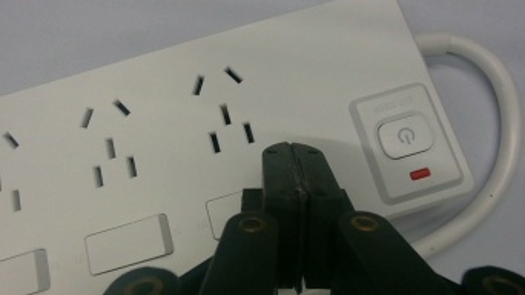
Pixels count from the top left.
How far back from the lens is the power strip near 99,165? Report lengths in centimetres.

12 centimetres

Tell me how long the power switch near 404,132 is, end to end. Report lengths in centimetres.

2 centimetres

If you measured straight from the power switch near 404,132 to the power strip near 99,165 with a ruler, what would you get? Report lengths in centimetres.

11 centimetres

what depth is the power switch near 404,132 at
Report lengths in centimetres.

12 centimetres

